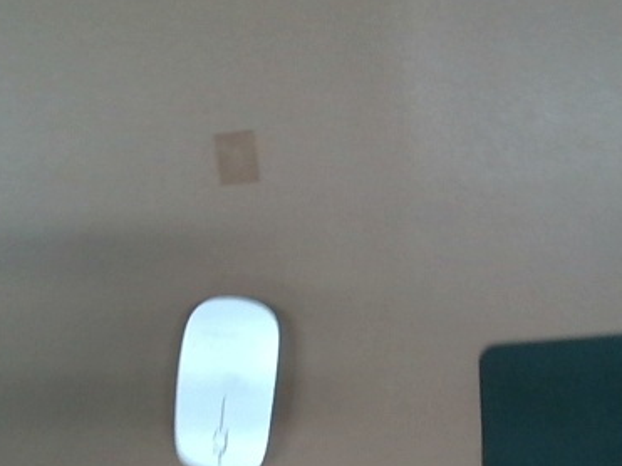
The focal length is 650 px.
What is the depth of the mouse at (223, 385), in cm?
39.5
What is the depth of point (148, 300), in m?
0.40
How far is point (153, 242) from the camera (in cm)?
39.0
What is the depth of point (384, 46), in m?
0.37
